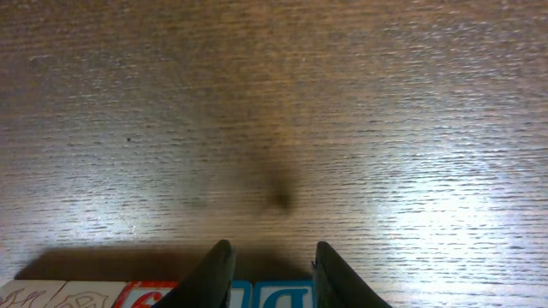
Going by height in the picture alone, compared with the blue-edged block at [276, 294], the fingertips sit higher.
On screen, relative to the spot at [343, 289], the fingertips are higher.
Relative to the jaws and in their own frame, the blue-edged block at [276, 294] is 0.002 m right, 0.033 m down and 0.010 m forward.
